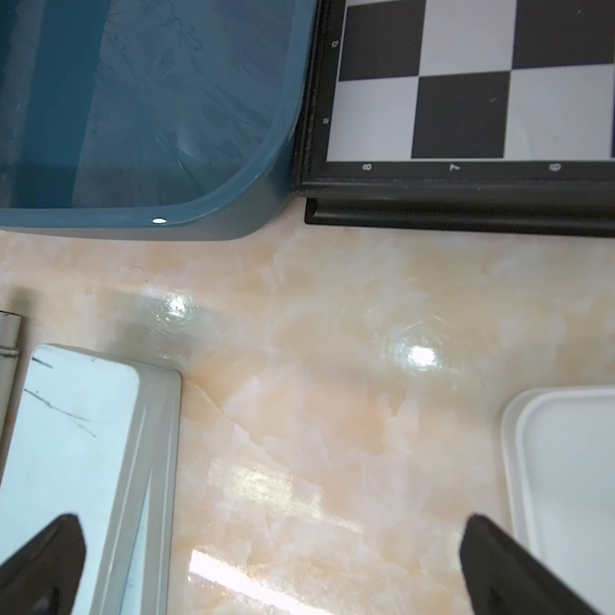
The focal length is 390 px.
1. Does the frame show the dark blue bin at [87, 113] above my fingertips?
yes
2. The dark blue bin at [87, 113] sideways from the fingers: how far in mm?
left 126 mm
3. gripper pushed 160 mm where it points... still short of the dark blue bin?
yes
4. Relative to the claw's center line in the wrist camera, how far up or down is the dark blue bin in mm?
up 89 mm
